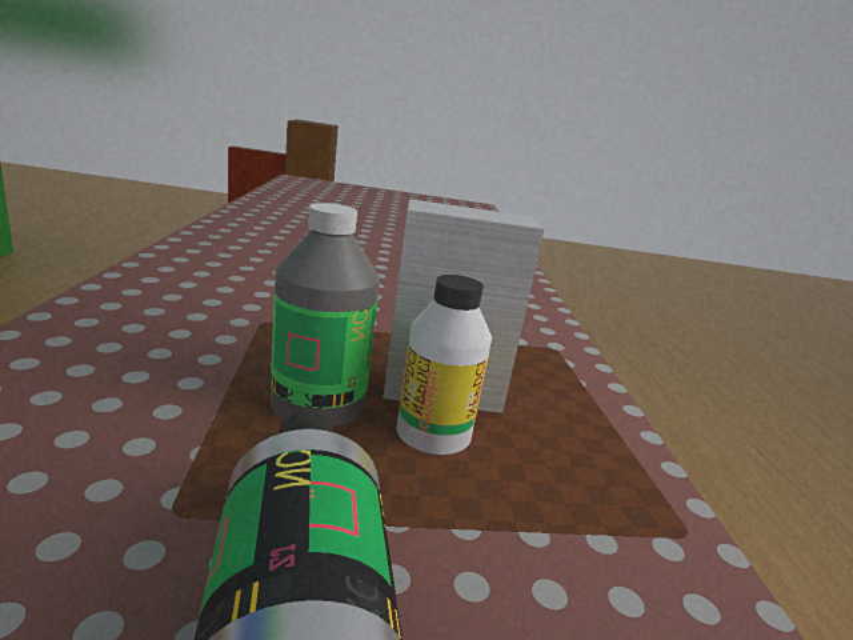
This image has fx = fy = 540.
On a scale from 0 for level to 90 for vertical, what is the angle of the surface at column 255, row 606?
Approx. 24°
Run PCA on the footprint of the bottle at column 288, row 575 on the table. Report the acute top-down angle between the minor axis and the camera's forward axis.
Approx. 79°
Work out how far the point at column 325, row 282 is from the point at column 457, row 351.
Approx. 9.1 cm
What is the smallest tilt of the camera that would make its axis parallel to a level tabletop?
Approx. 22°
